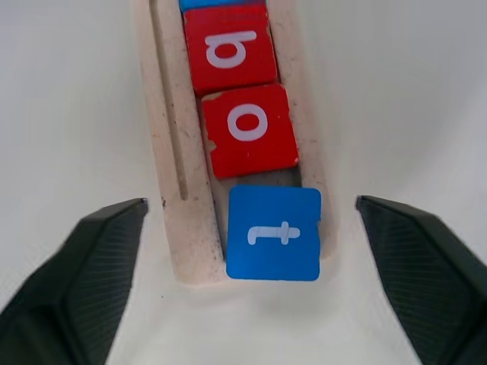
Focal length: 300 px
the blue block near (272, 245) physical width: 2.9cm.
